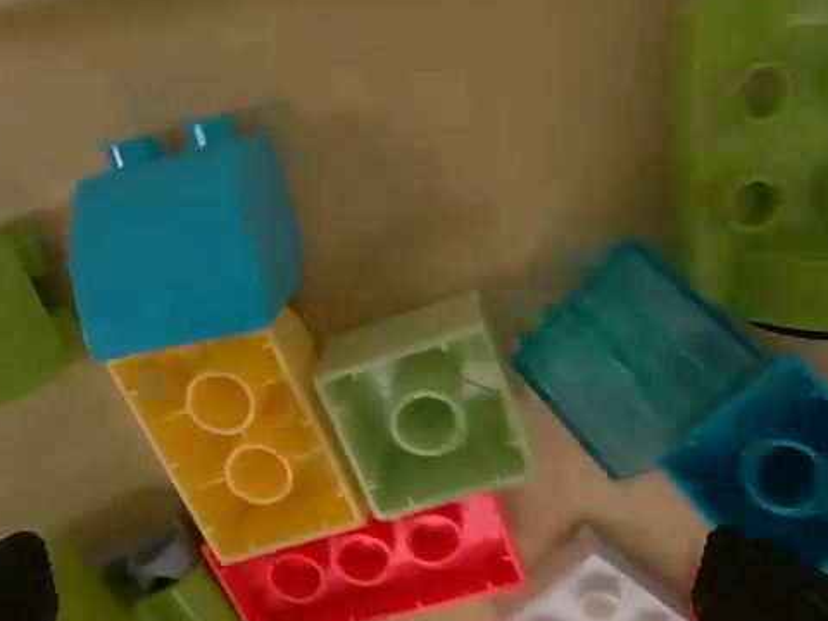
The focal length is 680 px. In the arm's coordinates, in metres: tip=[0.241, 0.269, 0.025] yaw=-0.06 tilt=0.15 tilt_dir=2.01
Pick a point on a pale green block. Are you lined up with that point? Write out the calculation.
Pale green block: at (428, 411)
Spot straight below the gripper: (389, 443)
Offset right in the picture ≈ 0.007 m
Offset up in the picture ≈ 0.005 m
Picture right, in the arm's axes = (cos(yaw), sin(yaw)) = (cos(-0.06), sin(-0.06)) = (0.998, -0.060)
Picture up, in the arm's axes = (-sin(yaw), cos(yaw)) = (0.060, 0.998)
Move = offset right × picture right + offset up × picture up = 0.007 × (0.998, -0.060) + 0.005 × (0.060, 0.998) = (0.007, 0.005) m
New position = tip + move = (0.241, 0.269) + (0.007, 0.005) = (0.248, 0.274) m
Distance to move = √(0.007² + 0.005²) = 0.009 m
Lined up (within 0.02 m)? 0.009 < 0.02, so yes
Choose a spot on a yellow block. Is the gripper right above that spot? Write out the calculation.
Yellow block: at (223, 430)
Spot straight below the gripper: (389, 443)
Offset right in the picture ≈ -0.031 m
Offset up in the picture ≈ 0.003 m
Picture right, in the arm's axes = (cos(yaw), sin(yaw)) = (cos(-0.06), sin(-0.06)) = (0.998, -0.060)
Picture up, in the arm's axes = (-sin(yaw), cos(yaw)) = (0.060, 0.998)
Move = offset right × picture right + offset up × picture up = -0.031 × (0.998, -0.060) + 0.003 × (0.060, 0.998) = (-0.031, 0.005) m
New position = tip + move = (0.241, 0.269) + (-0.031, 0.005) = (0.210, 0.274) m
Distance to move = √((-0.031)² + 0.005²) = 0.031 m
Lined up (within 0.02 m)? 0.031 ≥ 0.02, so no
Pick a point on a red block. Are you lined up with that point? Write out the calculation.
Red block: at (368, 566)
Spot straight below the gripper: (389, 443)
Offset right in the picture ≈ -0.006 m
Offset up in the picture ≈ -0.039 m
Picture right, in the arm's axes = (cos(yaw), sin(yaw)) = (cos(-0.06), sin(-0.06)) = (0.998, -0.060)
Picture up, in the arm's axes = (-sin(yaw), cos(yaw)) = (0.060, 0.998)
Move = offset right × picture right + offset up × picture up = -0.006 × (0.998, -0.060) + (-0.039) × (0.060, 0.998) = (-0.008, -0.039) m
New position = tip + move = (0.241, 0.269) + (-0.008, -0.039) = (0.233, 0.230) m
Distance to move = √((-0.008)² + (-0.039)²) = 0.040 m
Lined up (within 0.02 m)? 0.040 ≥ 0.02, so no
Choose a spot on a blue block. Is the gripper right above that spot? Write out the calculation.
Blue block: at (178, 249)
Spot straight below the gripper: (389, 443)
Offset right in the picture ≈ -0.035 m
Offset up in the picture ≈ 0.039 m
Picture right, in the arm's axes = (cos(yaw), sin(yaw)) = (cos(-0.06), sin(-0.06)) = (0.998, -0.060)
Picture up, in the arm's axes = (-sin(yaw), cos(yaw)) = (0.060, 0.998)
Move = offset right × picture right + offset up × picture up = -0.035 × (0.998, -0.060) + 0.039 × (0.060, 0.998) = (-0.033, 0.041) m
New position = tip + move = (0.241, 0.269) + (-0.033, 0.041) = (0.208, 0.310) m
Distance to move = √((-0.033)² + 0.041²) = 0.053 m
Lined up (within 0.02 m)? 0.053 ≥ 0.02, so no
